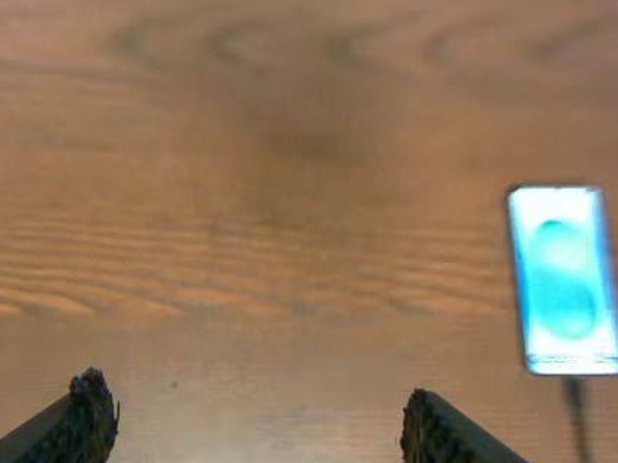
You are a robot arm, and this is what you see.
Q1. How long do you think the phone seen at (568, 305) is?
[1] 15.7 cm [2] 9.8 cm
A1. 1

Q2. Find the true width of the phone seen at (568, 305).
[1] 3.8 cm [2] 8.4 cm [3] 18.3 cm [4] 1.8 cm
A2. 2

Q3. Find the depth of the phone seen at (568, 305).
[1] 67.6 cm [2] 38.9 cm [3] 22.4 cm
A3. 2

